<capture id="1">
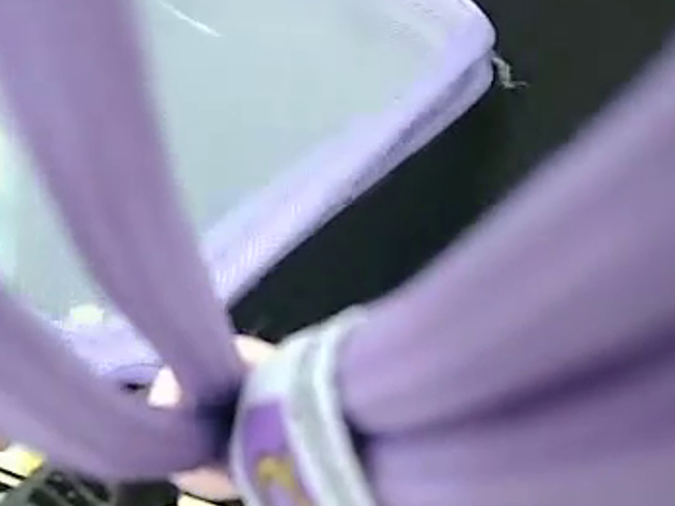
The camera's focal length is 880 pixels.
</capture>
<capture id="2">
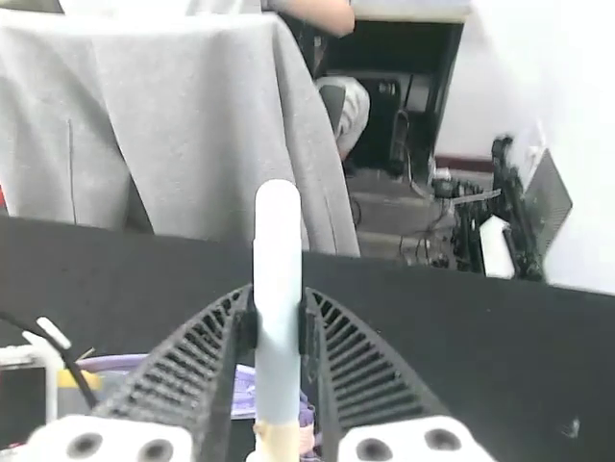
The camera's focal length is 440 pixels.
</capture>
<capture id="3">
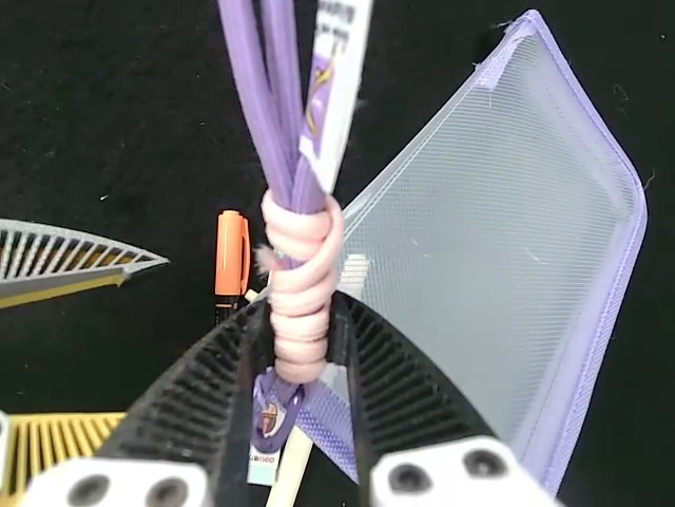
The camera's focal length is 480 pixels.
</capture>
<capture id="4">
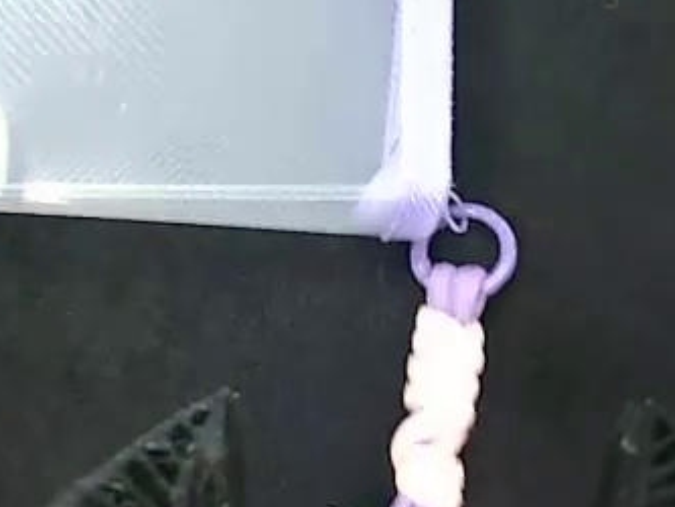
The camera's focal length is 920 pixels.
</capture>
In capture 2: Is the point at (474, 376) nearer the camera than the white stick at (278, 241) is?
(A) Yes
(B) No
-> (B) No
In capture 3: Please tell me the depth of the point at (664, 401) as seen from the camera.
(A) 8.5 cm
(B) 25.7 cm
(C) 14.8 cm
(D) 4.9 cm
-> (B) 25.7 cm
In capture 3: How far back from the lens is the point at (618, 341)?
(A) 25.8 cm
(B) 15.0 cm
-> (A) 25.8 cm
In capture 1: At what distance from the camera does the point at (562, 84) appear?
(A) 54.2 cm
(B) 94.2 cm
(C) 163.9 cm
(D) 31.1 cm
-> (D) 31.1 cm
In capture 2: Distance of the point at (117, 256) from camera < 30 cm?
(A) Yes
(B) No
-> (B) No
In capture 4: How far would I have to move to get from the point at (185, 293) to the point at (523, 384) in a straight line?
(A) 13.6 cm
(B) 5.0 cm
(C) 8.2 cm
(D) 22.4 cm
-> (C) 8.2 cm
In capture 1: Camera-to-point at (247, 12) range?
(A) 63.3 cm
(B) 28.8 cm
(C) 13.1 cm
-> (B) 28.8 cm
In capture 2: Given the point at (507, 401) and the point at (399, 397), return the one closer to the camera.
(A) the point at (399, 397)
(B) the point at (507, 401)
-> (A) the point at (399, 397)
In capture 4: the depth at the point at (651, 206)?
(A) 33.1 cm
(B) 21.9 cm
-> (B) 21.9 cm
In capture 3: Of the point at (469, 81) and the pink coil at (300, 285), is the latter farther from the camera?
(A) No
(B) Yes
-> (A) No
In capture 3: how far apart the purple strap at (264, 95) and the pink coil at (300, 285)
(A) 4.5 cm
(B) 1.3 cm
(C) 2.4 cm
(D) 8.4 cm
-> (A) 4.5 cm
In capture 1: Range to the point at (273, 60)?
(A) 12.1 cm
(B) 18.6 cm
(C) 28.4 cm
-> (C) 28.4 cm
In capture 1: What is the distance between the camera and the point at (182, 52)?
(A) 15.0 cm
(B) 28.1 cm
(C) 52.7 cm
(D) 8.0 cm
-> (B) 28.1 cm
